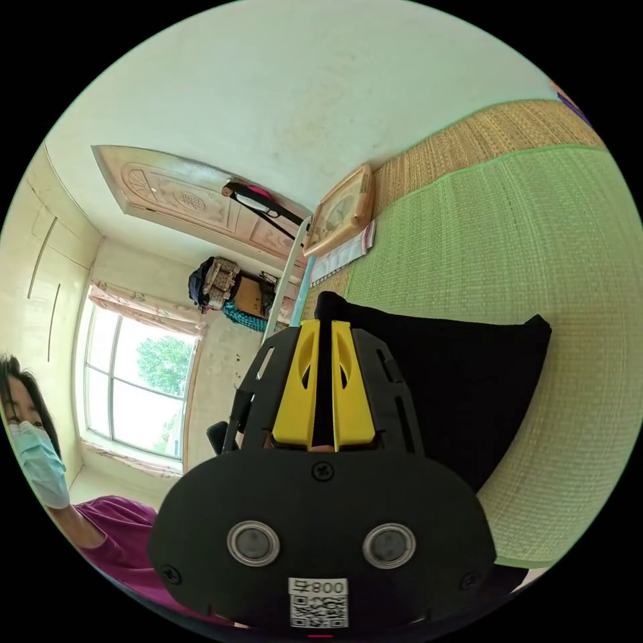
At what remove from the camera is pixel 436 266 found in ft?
1.269

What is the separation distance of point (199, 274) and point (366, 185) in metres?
2.158

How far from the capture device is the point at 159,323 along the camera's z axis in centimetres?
232.0

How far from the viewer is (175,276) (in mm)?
2506

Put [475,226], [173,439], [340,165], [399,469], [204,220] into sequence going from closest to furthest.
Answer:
1. [399,469]
2. [475,226]
3. [340,165]
4. [204,220]
5. [173,439]

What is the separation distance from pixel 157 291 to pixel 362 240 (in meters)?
3.373

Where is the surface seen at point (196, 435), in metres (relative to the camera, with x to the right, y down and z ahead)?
(-2.350, 2.016, 2.632)

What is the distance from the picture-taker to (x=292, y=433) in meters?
0.060

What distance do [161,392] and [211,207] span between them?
3.148 meters

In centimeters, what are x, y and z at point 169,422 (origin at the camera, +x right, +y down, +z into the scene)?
(-286.3, 179.5, 249.2)

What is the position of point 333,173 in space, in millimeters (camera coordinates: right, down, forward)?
(50, -789, 793)

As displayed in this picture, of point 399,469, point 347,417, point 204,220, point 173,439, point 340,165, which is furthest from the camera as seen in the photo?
point 173,439

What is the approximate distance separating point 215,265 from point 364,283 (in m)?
2.146

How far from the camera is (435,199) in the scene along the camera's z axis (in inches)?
16.26

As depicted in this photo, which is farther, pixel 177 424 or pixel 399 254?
pixel 177 424

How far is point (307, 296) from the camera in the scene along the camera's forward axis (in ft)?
3.044

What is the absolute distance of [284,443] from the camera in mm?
58

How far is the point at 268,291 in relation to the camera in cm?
249.3

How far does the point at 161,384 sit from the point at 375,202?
3888 millimetres

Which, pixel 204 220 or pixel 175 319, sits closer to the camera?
pixel 204 220

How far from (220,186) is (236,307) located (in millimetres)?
1622

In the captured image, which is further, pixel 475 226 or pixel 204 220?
pixel 204 220

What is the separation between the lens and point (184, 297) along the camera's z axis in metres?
2.595
